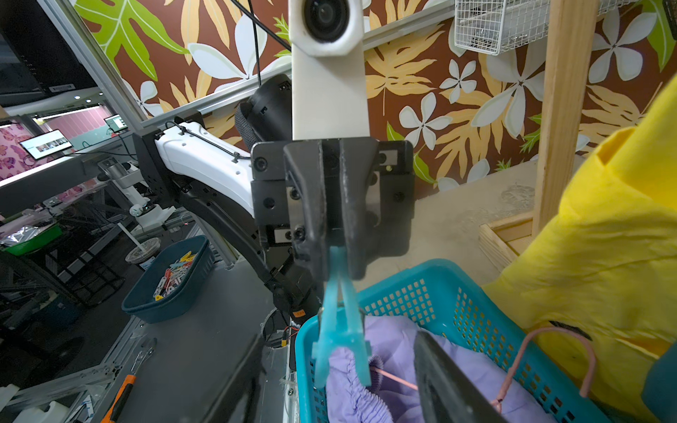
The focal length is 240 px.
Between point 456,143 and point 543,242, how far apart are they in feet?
2.050

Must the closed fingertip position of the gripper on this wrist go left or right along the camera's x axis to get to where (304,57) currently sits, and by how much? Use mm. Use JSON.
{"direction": "left", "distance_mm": 18}

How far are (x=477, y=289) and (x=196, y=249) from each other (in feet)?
2.588

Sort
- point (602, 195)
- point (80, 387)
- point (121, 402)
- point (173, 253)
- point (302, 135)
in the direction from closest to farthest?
1. point (602, 195)
2. point (302, 135)
3. point (121, 402)
4. point (80, 387)
5. point (173, 253)

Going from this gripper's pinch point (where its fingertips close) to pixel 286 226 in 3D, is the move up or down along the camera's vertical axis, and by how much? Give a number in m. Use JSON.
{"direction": "up", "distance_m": 0.041}

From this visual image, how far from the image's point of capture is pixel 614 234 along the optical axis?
0.103 meters

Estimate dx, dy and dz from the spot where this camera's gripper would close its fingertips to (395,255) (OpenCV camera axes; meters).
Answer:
(0.037, -0.024, 0.056)

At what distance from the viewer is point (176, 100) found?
1.771ft

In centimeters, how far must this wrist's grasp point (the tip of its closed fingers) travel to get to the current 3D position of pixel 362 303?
28.4

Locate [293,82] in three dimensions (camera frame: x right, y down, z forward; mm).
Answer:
(-25, -67, 133)

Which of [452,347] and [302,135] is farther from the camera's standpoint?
[452,347]

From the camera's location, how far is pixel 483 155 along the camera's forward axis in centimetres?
71.8

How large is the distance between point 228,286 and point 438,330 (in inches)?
21.24

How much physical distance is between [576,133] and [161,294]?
38.55 inches

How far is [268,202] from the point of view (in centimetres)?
15.2

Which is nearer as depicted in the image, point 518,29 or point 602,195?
point 602,195

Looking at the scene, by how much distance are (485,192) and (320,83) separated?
63.8cm

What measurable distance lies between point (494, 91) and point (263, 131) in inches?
26.73

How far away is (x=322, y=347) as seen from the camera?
0.285ft

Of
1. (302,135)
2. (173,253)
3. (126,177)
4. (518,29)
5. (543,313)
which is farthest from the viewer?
(173,253)

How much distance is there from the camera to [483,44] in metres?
0.469

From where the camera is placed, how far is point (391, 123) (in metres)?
0.636

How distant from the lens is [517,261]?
0.185m

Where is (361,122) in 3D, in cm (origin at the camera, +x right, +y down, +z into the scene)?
(1.4, -4.9, 14.0)

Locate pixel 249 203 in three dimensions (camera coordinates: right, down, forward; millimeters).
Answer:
(-106, -9, 286)

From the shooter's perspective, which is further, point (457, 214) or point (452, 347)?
point (457, 214)

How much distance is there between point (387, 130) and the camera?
25.35 inches
